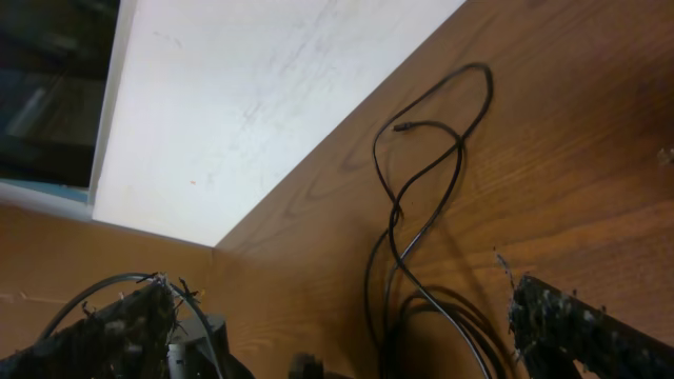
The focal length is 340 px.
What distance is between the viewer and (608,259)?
0.229m

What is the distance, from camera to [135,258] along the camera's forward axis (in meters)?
0.966

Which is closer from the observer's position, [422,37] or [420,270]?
[420,270]

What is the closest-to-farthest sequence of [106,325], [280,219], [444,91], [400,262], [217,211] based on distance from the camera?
[106,325]
[400,262]
[444,91]
[280,219]
[217,211]

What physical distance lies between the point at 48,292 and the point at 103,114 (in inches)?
20.18

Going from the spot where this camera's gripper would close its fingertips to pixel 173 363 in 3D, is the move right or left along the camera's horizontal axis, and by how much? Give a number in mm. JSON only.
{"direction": "left", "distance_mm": 130}

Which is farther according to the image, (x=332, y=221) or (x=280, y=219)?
(x=280, y=219)

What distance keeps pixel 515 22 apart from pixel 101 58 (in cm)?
135.5

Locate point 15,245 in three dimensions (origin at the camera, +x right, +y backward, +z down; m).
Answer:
(-0.783, -0.833, 0.144)

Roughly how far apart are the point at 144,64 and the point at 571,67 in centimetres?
55.6

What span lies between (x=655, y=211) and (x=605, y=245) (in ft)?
0.116

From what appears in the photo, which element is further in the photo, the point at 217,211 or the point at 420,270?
the point at 217,211

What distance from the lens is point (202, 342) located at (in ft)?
0.923

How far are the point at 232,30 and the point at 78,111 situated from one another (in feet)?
1.475

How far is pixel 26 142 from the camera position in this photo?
2.677 feet

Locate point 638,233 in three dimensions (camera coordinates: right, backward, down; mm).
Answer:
(198, -219, 30)

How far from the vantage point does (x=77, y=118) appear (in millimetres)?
716

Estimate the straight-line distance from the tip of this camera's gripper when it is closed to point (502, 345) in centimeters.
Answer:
23.6

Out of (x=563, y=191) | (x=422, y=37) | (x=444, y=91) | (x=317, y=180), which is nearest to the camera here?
(x=563, y=191)

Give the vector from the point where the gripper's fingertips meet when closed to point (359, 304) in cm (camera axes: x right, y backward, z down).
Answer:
(3.2, -33.0, 11.1)

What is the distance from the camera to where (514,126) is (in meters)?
0.321

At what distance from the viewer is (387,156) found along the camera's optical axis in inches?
18.74

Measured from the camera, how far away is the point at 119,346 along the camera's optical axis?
74 mm

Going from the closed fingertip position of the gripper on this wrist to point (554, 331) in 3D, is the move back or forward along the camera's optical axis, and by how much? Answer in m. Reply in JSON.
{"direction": "back", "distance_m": 0.022}

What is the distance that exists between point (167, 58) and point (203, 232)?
2.017 feet

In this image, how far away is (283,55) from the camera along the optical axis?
510mm

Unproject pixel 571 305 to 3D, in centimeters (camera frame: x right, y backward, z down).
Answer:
(5.0, -7.1, 2.5)
